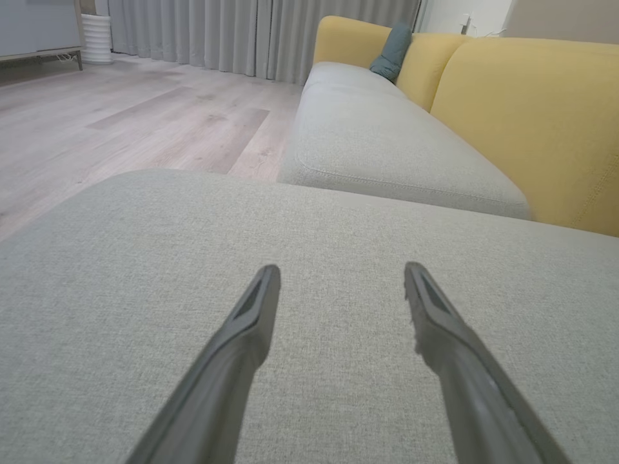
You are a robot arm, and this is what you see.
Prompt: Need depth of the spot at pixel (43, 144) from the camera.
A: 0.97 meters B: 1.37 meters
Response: B

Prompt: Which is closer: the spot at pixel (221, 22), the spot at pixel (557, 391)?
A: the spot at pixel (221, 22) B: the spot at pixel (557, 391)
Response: B

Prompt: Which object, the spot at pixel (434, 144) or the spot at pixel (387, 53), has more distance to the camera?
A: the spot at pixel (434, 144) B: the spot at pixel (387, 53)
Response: B

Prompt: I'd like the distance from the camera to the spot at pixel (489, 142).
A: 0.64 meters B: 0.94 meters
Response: B

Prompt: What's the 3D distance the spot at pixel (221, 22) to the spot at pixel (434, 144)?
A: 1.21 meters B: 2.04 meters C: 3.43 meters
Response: C

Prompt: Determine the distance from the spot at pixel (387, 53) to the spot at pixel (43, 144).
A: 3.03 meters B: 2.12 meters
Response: B

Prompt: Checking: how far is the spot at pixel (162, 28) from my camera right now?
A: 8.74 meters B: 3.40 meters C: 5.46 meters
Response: B

